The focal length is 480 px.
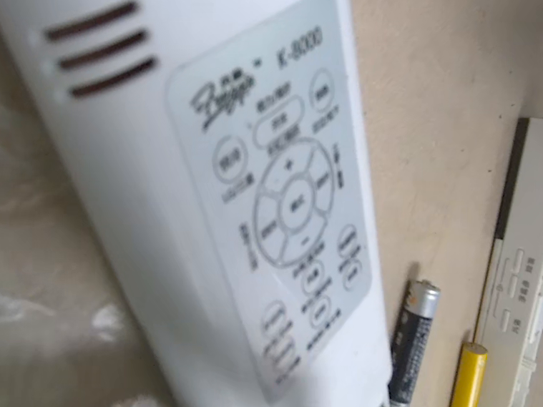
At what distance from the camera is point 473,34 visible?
0.517ft

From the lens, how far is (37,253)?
0.223ft

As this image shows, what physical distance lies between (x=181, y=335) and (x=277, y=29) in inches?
1.78

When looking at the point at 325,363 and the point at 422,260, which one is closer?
the point at 325,363

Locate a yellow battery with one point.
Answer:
(468,380)

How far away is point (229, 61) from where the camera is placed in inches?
2.48

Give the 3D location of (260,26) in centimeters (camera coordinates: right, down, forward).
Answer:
(-0.2, -2.3, 6.6)

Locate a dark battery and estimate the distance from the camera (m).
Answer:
[411, 342], 0.159 m

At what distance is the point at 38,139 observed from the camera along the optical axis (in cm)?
6.5

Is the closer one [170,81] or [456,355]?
[170,81]

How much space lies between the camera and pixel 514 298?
0.22 meters

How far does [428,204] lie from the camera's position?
16.0 cm

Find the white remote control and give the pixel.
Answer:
(192, 128)

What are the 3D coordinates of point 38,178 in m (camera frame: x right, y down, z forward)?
(-0.033, -0.003, 0.066)

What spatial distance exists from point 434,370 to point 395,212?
9.2 cm

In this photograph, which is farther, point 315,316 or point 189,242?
point 315,316

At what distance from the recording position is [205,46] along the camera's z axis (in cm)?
6.0

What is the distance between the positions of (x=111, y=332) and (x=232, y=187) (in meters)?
0.03

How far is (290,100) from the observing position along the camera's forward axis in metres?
0.07

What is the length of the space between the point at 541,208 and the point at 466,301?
0.05 metres
